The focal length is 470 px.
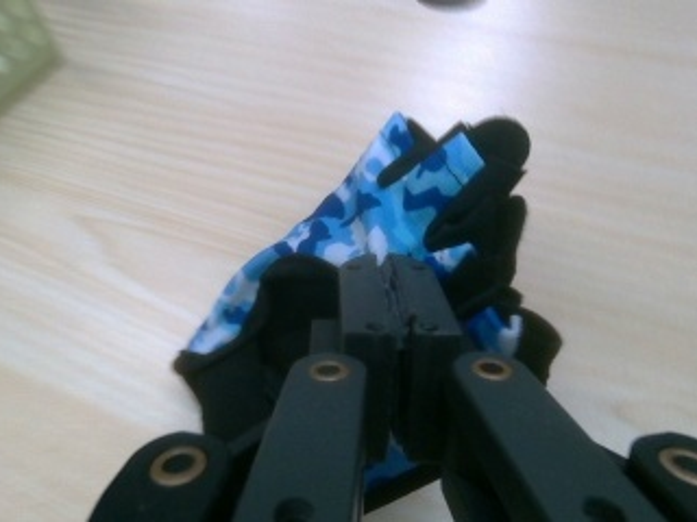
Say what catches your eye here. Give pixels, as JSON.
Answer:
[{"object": "blue glove", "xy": [356, 231]}]

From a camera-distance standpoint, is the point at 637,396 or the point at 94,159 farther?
the point at 94,159

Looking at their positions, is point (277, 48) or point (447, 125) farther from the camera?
point (277, 48)

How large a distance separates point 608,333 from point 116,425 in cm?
18.5

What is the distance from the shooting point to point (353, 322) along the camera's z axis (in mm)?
78

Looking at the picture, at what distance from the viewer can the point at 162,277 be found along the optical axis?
20.1 cm

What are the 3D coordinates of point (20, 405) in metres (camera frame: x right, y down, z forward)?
(-0.121, 0.054, 0.170)

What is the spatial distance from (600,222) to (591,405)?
0.09m

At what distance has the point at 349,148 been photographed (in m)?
0.24

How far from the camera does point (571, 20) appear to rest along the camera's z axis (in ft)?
0.99

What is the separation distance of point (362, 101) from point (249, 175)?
0.259ft

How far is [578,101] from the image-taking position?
25.7 cm

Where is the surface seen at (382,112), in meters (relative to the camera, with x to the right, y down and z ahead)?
(0.018, -0.081, 0.256)

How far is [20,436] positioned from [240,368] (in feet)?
0.35

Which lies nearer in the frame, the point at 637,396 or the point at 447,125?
the point at 637,396

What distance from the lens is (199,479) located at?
0.176ft

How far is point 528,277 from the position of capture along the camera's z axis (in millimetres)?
196

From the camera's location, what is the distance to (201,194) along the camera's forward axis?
22.6 cm
